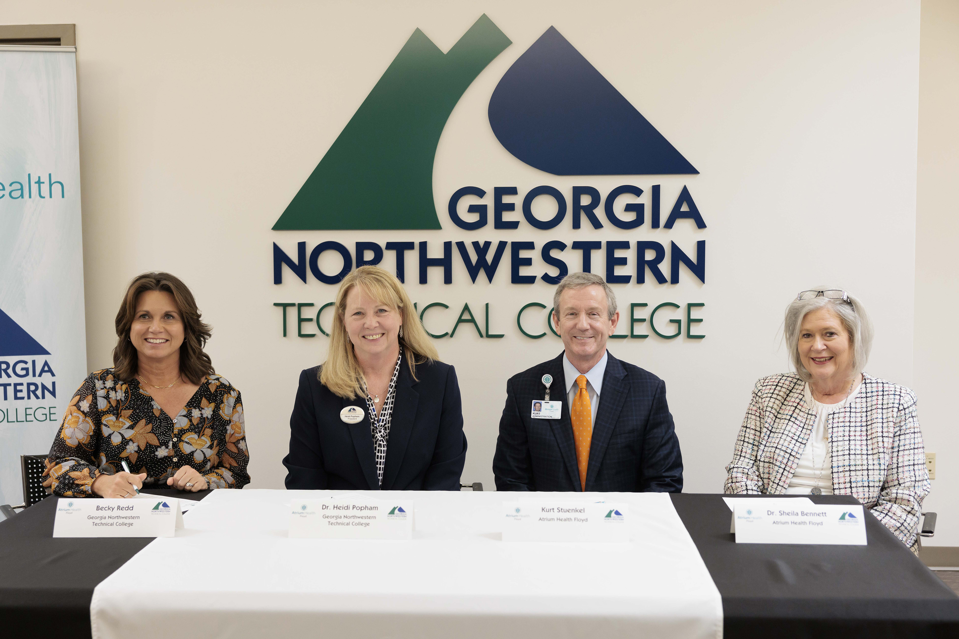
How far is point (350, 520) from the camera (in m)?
1.521
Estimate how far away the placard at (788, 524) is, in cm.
151.0
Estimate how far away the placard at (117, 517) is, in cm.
155.6
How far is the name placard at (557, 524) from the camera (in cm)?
149.2
